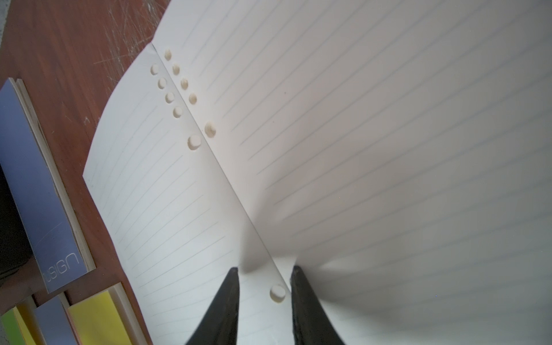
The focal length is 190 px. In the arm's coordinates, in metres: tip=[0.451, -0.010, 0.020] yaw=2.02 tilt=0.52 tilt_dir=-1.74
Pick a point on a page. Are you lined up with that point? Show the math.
Page: pixel (388, 149)
Going straight down, the gripper lands at: (275, 272)
Error right in the picture ~ 0.045 m
Error up in the picture ~ 0.061 m
Picture right, in the arm's axes = (cos(yaw), sin(yaw)) = (cos(2.02), sin(2.02)) = (-0.434, 0.901)
Picture up, in the arm's axes = (-sin(yaw), cos(yaw)) = (-0.901, -0.434)
Move = error right * picture right + error up * picture up = 0.045 * (-0.434, 0.901) + 0.061 * (-0.901, -0.434) = (-0.074, 0.014) m
Goal = tip + move = (0.451, -0.010) + (-0.074, 0.014) = (0.377, 0.004) m
Length of the move = sqrt((-0.074)**2 + 0.014**2) = 0.075 m
Lined up (within 0.02 m)? 0.075 >= 0.02, so no
